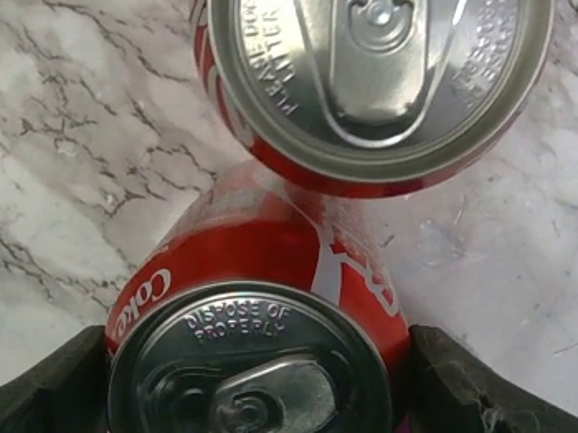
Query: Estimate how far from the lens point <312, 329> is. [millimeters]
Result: 116 millimeters
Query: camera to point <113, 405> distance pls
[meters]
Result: 0.118 meters
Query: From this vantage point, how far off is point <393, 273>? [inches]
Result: 9.2 inches
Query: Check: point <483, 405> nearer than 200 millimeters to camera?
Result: yes
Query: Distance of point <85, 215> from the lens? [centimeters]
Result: 23.2 centimeters
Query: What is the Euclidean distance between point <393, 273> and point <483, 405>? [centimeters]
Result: 14.1 centimeters
